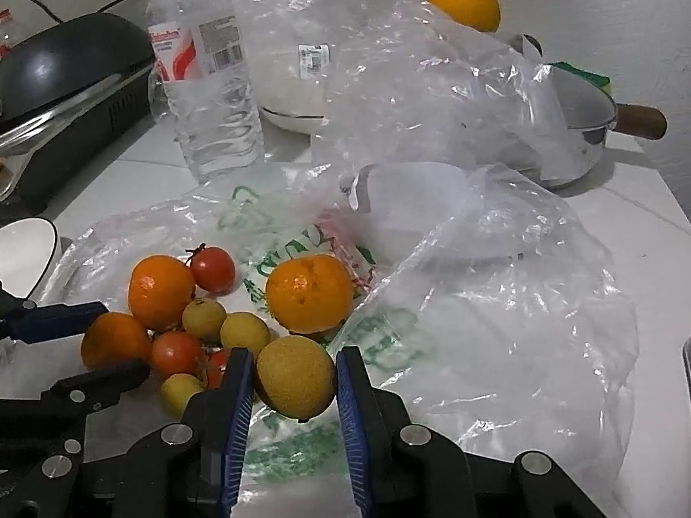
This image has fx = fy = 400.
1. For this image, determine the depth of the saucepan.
Roughly 9.9 inches from the viewpoint.
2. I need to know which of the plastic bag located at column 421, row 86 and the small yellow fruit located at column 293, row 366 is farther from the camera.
The more distant is the plastic bag.
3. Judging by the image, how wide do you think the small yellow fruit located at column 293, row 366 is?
Somewhere near 0.9 inches.
